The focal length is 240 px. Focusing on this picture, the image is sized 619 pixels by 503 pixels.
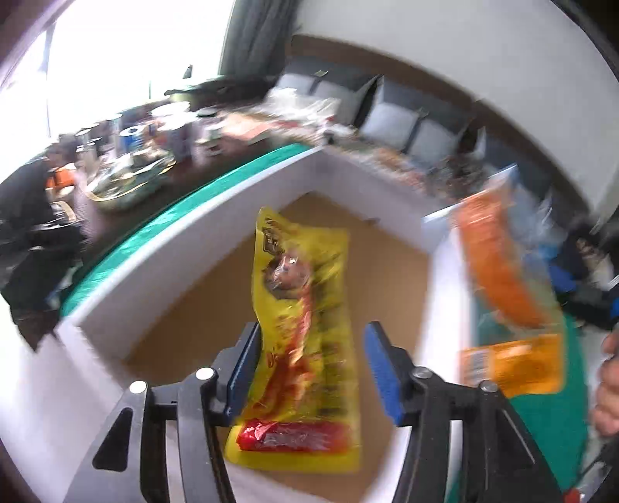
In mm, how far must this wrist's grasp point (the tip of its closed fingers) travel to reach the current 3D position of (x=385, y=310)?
224

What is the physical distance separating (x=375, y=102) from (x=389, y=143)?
27.7cm

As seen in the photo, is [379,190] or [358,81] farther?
[358,81]

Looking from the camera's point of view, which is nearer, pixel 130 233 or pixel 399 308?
pixel 399 308

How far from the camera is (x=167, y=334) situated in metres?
0.224

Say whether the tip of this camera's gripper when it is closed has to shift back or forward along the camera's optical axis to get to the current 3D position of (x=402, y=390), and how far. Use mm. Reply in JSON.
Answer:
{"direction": "back", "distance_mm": 64}

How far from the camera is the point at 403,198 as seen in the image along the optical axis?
41.2 centimetres

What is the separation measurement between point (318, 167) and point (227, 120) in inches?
24.71

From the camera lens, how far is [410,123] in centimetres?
104.2

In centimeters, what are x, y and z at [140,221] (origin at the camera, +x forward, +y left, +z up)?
(40.7, 36.9, 9.7)

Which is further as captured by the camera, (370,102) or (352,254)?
(370,102)

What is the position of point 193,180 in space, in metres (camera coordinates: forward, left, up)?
(0.548, 0.316, 0.227)

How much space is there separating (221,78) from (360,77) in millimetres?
838

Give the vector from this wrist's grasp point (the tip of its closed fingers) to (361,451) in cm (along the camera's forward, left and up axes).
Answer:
(6.0, -5.2, -16.0)

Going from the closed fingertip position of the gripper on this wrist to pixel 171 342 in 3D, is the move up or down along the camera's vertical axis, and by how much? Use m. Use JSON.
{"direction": "down", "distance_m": 0.048}

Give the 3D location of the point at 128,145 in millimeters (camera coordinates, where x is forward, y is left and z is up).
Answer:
(484, 550, 361)

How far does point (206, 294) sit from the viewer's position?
0.269 m

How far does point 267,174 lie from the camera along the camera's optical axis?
312mm

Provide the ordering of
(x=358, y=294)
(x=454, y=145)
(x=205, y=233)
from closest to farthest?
(x=205, y=233)
(x=358, y=294)
(x=454, y=145)

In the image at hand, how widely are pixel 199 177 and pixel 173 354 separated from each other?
1.684 ft

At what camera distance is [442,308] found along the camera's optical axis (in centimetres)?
30.7

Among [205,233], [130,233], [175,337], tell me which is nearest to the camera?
[175,337]

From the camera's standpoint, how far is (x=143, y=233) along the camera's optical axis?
363 mm

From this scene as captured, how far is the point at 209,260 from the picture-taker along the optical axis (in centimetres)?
28.3

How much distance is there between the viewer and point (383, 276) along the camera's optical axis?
373 millimetres

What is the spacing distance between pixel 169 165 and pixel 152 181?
0.204 ft

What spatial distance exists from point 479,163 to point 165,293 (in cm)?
149.0
